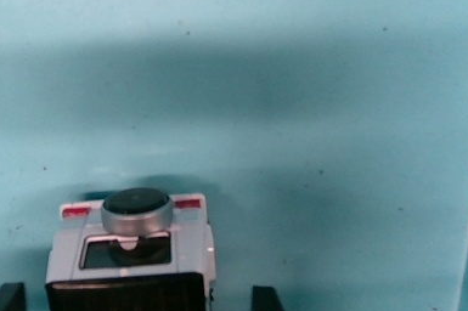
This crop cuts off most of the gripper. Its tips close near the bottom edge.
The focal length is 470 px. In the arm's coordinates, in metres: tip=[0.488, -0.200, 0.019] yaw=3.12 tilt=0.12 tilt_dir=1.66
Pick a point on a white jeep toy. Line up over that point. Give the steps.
White jeep toy: pixel (135, 309)
Spot straight below the gripper: (142, 305)
Error right in the image ≈ 0.000 m
Error up in the image ≈ 0.021 m
Image right, in the arm's axes = (cos(yaw), sin(yaw)) = (cos(3.12), sin(3.12)) = (-1.000, 0.022)
Image up, in the arm's axes = (-sin(yaw), cos(yaw)) = (-0.022, -1.000)
Move = error right × image right + error up × image up = 0.000 × (-1.000, 0.022) + 0.021 × (-0.022, -1.000) = (0.000, -0.021) m
New position = tip + move = (0.488, -0.200) + (0.000, -0.021) = (0.488, -0.221) m
Distance to move = √(0.000² + (-0.021)²) = 0.021 m
Lined up before the move (within 0.02 m)? 0.021 ≥ 0.02, so no
